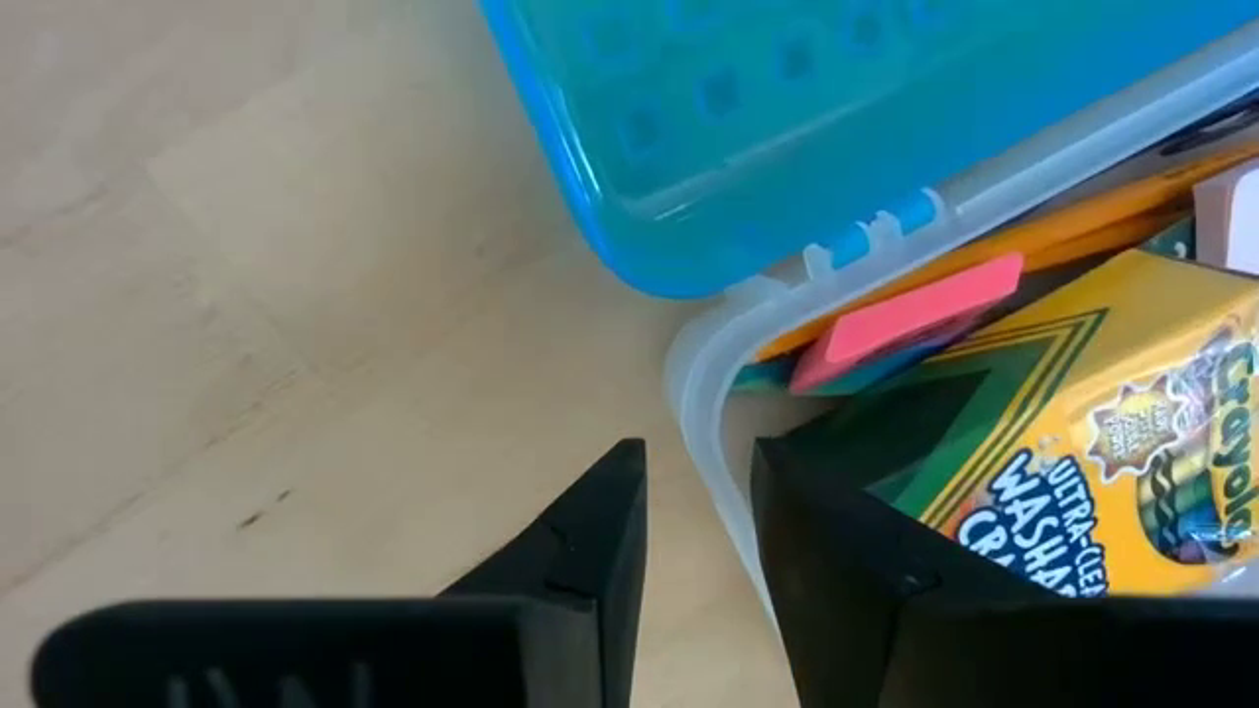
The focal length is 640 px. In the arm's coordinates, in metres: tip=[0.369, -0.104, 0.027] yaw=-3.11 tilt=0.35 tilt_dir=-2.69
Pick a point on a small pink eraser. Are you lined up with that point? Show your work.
Small pink eraser: pixel (886, 325)
Where the gripper would land: (641, 424)
Offset right in the picture ≈ 0.041 m
Offset up in the picture ≈ 0.023 m
Picture right, in the arm's axes = (cos(yaw), sin(yaw)) = (cos(-3.11), sin(-3.11)) = (-1.000, -0.032)
Picture up, in the arm's axes = (-sin(yaw), cos(yaw)) = (0.032, -1.000)
Move = offset right × picture right + offset up × picture up = 0.041 × (-1.000, -0.032) + 0.023 × (0.032, -1.000) = (-0.040, -0.024) m
Goal = tip + move = (0.369, -0.104) + (-0.040, -0.024) = (0.329, -0.128) m
Distance to move = √((-0.040)² + (-0.024)²) = 0.047 m
Lined up (within 0.02 m)? 0.047 ≥ 0.02, so no
